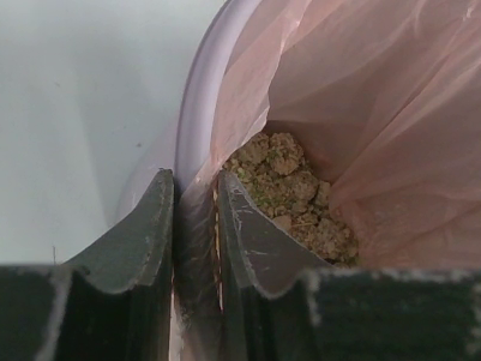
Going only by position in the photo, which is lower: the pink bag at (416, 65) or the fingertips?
The fingertips.
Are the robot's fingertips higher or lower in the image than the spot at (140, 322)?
Higher.
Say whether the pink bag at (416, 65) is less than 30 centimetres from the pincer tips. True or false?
True.
